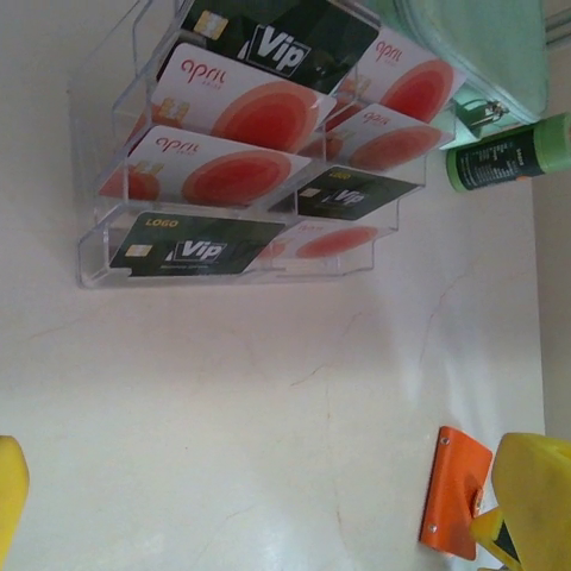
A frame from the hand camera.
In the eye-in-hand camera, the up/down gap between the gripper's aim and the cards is 28 millimeters up.
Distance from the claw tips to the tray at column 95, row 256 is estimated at 164 millimeters.
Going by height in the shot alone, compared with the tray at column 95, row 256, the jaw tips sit lower.
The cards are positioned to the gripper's left.
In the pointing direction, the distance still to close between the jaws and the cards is 143 millimeters.
